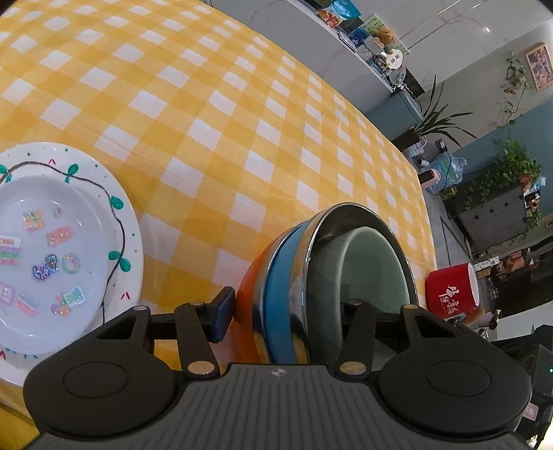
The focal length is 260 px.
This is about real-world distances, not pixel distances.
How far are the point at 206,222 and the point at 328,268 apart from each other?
0.111 m

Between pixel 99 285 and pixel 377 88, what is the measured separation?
1.781 m

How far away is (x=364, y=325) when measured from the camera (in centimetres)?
8.0

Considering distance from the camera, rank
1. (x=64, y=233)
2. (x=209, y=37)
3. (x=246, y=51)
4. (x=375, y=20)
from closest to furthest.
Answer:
1. (x=64, y=233)
2. (x=209, y=37)
3. (x=246, y=51)
4. (x=375, y=20)

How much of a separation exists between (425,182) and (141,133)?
1.964 m

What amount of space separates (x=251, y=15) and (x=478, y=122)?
6.580 ft

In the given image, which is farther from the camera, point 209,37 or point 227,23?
point 227,23

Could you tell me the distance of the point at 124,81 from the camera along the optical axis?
17.9 centimetres

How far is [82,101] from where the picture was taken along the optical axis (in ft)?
0.486

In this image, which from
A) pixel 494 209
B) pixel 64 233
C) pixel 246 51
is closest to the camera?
pixel 64 233

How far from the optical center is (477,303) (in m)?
0.336

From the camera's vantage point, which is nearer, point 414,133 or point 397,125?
point 397,125

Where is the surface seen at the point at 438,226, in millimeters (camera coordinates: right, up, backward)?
(1414, 40, -1929)

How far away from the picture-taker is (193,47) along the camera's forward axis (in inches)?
9.88

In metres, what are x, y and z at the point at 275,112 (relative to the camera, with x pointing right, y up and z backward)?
(-0.001, 0.147, -0.298)

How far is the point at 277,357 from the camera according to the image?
0.104 m

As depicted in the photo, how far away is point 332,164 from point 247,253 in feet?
0.639

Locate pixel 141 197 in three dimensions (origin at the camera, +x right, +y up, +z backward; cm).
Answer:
(-9.5, 2.4, -16.4)

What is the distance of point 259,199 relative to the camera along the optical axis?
23.2 cm

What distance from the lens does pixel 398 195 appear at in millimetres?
455

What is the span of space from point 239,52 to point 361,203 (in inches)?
11.01

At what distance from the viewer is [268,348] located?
0.351ft

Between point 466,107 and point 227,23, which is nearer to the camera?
point 227,23
